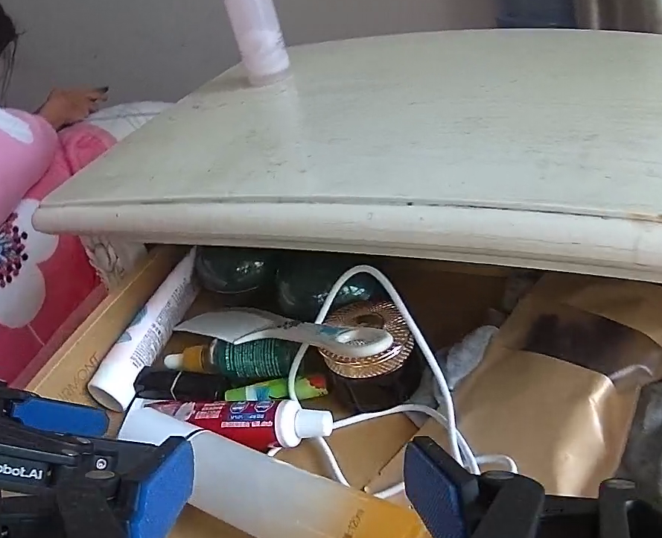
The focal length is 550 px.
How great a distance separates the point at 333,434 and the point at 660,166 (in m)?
0.238

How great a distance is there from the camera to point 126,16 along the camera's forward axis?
1.698 meters

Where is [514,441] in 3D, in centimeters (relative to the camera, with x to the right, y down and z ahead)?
(9.2, 8.4, 25.6)

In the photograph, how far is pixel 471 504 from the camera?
94 millimetres

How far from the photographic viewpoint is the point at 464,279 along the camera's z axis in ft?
1.286

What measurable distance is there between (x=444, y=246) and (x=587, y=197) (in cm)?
7.5

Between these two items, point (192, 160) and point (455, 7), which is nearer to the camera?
point (192, 160)

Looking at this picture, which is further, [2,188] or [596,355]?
[2,188]

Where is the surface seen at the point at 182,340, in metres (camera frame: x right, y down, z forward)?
(-0.112, 0.053, 0.407)

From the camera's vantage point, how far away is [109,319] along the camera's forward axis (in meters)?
0.379

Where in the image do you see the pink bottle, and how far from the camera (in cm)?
(254, 11), 47.1 cm

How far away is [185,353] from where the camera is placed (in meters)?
0.367

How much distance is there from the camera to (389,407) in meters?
0.318

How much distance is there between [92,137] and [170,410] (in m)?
0.673

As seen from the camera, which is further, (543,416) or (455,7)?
(455,7)

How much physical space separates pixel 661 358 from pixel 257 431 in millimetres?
225

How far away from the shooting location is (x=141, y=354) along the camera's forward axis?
370 mm

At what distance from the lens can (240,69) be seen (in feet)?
1.993
